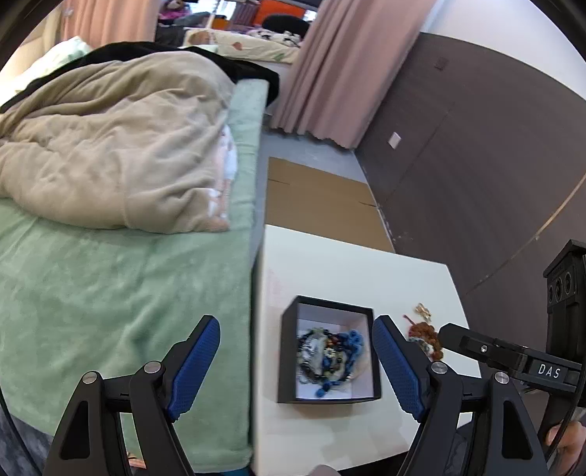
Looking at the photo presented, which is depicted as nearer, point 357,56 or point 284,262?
point 284,262

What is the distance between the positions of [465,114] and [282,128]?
118.7 centimetres

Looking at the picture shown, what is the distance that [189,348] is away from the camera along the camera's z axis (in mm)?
83

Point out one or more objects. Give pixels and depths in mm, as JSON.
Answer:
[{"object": "beige quilt", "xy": [109, 150], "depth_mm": 293}, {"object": "green sheet", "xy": [97, 294], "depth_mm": 222}]

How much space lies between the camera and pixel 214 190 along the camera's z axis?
1.182ft

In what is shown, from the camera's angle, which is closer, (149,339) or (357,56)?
(149,339)

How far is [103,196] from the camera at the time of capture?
0.247m

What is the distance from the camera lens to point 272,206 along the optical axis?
1110mm

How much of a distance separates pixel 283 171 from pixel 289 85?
60.1cm

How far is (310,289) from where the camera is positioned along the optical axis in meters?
0.342

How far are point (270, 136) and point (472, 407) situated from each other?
1.716 m

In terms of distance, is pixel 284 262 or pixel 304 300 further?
pixel 284 262

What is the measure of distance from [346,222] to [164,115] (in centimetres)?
98.8

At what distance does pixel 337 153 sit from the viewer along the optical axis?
1726 mm

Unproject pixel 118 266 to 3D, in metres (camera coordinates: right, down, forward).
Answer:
(-0.233, 0.033, 0.257)

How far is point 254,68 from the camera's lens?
3.255ft

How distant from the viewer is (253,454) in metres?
0.180

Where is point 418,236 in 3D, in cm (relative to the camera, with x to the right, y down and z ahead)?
(59.8, -1.6, 104.2)
